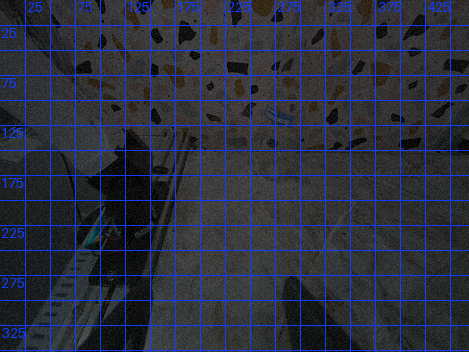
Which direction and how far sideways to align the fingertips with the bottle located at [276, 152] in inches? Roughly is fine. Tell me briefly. 4 inches to the right.
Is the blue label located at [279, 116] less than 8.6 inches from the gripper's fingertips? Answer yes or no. No.
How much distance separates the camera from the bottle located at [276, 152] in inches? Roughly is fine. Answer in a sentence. The camera is 15 inches from the bottle located at [276, 152].
